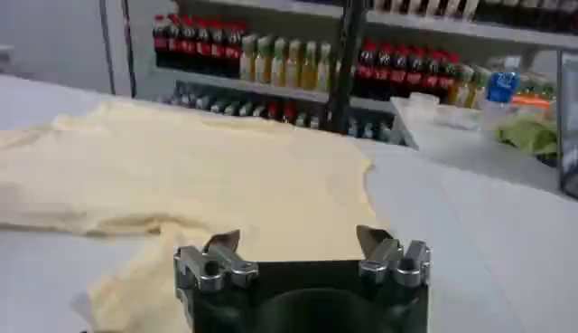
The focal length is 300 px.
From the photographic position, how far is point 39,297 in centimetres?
23.7

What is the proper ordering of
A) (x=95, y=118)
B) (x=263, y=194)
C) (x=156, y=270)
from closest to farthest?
(x=156, y=270) → (x=263, y=194) → (x=95, y=118)

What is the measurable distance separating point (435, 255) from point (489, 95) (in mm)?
691

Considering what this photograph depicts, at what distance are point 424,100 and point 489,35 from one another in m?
0.489

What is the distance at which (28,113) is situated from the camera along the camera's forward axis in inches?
22.34

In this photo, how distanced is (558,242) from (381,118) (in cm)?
121.5

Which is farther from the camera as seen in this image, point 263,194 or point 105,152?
point 105,152

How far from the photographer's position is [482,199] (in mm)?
486

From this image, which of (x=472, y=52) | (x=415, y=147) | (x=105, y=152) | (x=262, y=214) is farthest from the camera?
(x=472, y=52)

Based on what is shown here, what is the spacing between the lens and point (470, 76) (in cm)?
127.4

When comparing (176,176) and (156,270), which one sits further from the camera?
(176,176)

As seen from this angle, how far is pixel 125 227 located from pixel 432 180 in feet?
1.563

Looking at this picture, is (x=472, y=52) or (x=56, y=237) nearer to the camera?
(x=56, y=237)

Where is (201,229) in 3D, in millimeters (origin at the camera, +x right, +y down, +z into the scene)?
(-101, 63, 332)

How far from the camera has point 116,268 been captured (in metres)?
0.272

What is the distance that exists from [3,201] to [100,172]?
103 millimetres

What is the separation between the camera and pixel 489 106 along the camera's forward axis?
82.7 centimetres

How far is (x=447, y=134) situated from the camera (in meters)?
0.814

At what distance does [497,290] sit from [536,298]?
0.124 ft

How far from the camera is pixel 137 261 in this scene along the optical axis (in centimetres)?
28.1

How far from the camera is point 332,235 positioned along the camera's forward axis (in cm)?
35.3

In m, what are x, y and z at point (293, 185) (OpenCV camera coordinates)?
(0.002, 0.020, 0.447)

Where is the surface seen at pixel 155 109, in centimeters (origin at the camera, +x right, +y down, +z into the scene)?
(-30.8, -14.0, 67.0)
